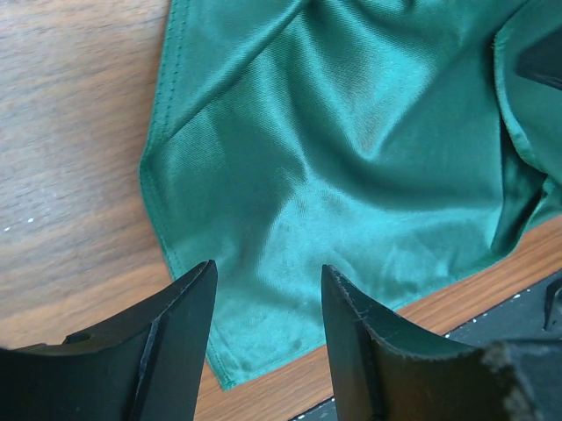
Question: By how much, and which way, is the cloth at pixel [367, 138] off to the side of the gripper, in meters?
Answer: That's 0.057 meters to the right.

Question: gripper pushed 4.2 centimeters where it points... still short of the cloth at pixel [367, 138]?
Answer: Yes.

